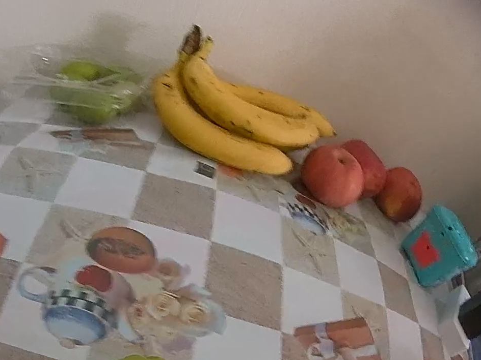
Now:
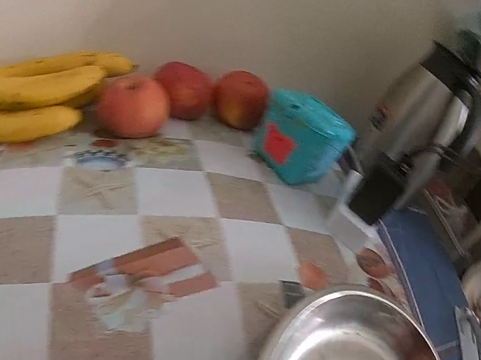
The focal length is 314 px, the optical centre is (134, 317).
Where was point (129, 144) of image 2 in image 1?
[324, 211]
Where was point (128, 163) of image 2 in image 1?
[328, 232]
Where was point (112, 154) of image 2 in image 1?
[315, 217]
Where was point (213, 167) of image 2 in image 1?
[380, 256]
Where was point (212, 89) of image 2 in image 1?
[385, 179]
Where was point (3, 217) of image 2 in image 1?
[234, 247]
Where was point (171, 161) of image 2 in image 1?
[355, 241]
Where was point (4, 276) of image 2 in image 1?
[241, 311]
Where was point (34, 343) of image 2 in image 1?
out of view
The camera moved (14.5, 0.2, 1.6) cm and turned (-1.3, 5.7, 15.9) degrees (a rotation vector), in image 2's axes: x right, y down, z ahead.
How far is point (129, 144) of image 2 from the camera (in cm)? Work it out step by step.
Same point in image 1: (324, 211)
Lens distortion: too large to triangulate
Depth ≈ 28.2 cm
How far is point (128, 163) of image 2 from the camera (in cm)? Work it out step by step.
Same point in image 1: (328, 232)
Lens distortion: too large to triangulate
Depth ≈ 26.7 cm
